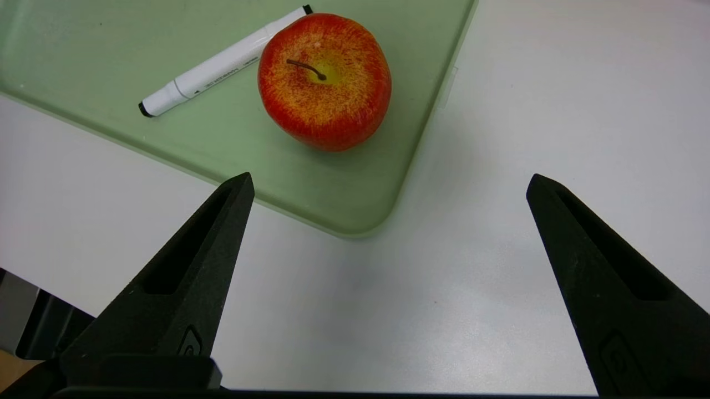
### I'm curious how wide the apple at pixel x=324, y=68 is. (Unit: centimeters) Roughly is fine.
7 cm

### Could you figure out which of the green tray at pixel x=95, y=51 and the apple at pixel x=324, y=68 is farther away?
the green tray

